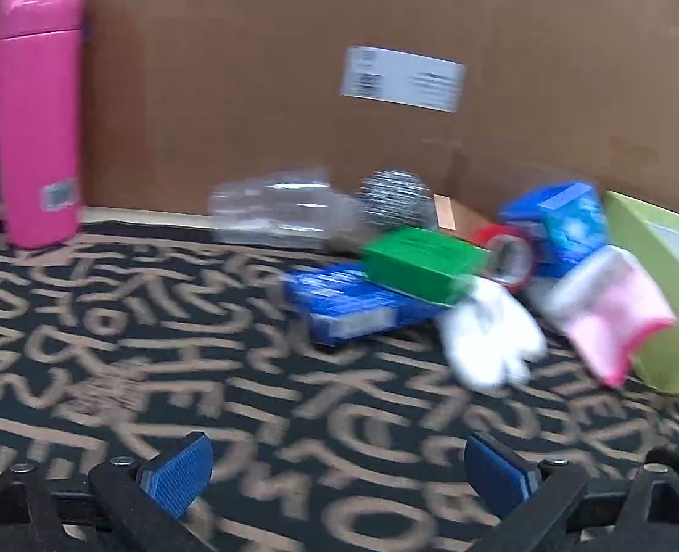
> what depth is the surface at (49, 232) at
[inches]
11.2 inches
> what depth is the surface at (208, 118) at
[inches]
12.7 inches
> what depth is the surface at (654, 420) at
[inches]
9.6 inches
> what depth is the surface at (327, 83) at
[inches]
12.3 inches
